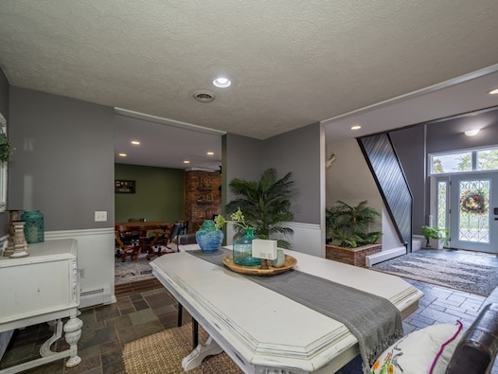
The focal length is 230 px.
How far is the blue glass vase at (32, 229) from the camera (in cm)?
217.0
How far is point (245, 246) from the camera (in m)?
1.552
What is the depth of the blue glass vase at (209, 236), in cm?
194.4
